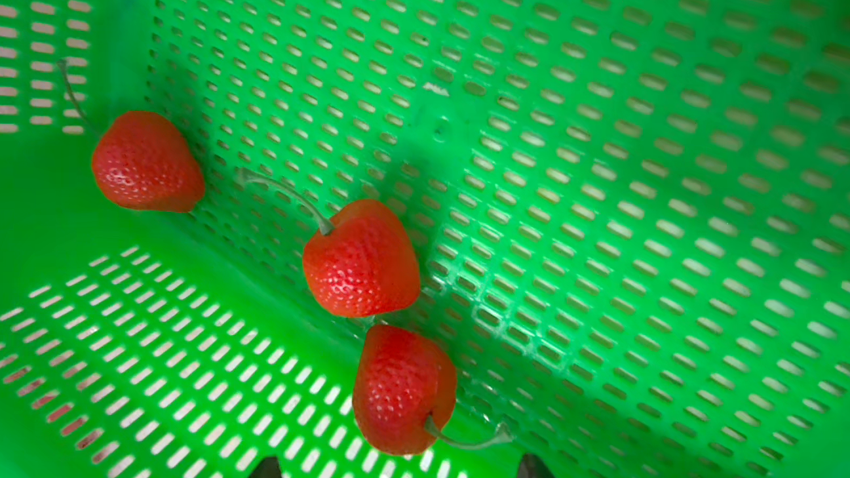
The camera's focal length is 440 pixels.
**narrower than 20 mm, the small glossy red strawberry located at [406, 372]?**
nope

**Depth reading at the green basket located at [695, 168]? Reply in plain English.**
Relative to the camera, the green basket located at [695, 168] sits at a depth of 131 mm.

**How far is the small glossy red strawberry located at [406, 372] from the green basket located at [695, 168]? Reply in plain English.**
A string stretched from the small glossy red strawberry located at [406, 372] to the green basket located at [695, 168] would measure 110 mm.

**What distance is the small glossy red strawberry located at [406, 372] from the camera at? Reply in plain English.**
The small glossy red strawberry located at [406, 372] appears at a camera distance of 158 mm.

